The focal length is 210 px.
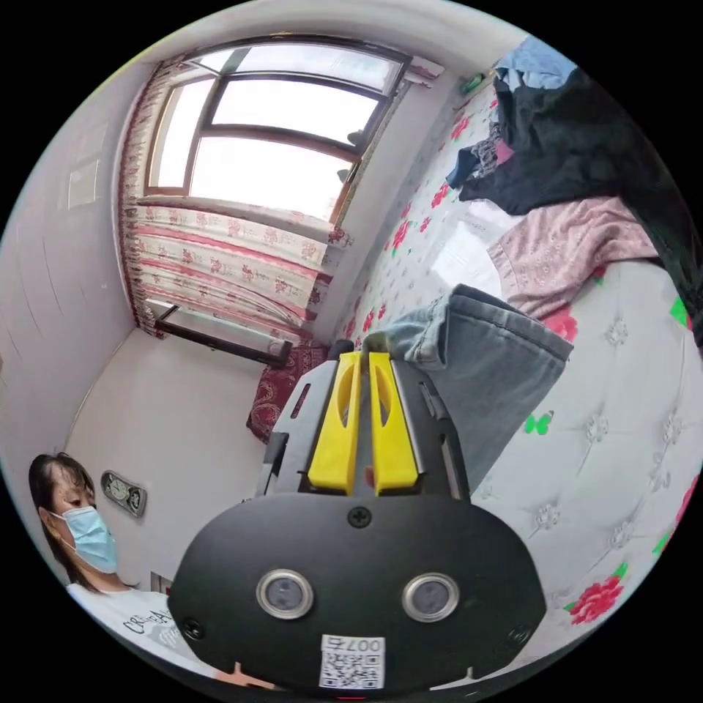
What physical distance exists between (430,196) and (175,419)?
9.347 ft

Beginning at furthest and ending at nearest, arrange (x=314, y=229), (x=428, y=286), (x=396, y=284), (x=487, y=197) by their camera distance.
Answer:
1. (x=314, y=229)
2. (x=396, y=284)
3. (x=428, y=286)
4. (x=487, y=197)

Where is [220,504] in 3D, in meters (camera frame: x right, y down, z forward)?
(-1.232, 1.325, 1.392)

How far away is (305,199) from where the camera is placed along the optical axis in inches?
57.31

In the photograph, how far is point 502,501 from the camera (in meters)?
0.236

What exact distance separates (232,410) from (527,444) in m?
2.438

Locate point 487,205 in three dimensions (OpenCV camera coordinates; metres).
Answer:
(0.421, -0.486, 0.448)

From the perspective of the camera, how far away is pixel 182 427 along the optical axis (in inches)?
64.34

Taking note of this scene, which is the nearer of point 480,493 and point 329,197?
point 480,493

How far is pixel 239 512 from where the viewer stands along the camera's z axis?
0.144 ft

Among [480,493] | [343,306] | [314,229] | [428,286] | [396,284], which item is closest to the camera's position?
[480,493]

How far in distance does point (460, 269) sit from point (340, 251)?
1.275 m

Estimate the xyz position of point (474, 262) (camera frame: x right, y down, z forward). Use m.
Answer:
(0.346, -0.281, 0.487)

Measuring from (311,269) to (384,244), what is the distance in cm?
65.0

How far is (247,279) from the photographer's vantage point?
1669 mm

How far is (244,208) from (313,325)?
1277 mm

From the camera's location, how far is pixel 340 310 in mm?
1983

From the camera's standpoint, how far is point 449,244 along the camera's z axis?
0.627m

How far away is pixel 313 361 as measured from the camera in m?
2.094

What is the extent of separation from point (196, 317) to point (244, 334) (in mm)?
638

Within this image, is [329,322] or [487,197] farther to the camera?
[329,322]

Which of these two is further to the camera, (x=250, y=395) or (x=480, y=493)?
(x=250, y=395)

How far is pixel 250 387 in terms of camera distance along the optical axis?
2283 millimetres
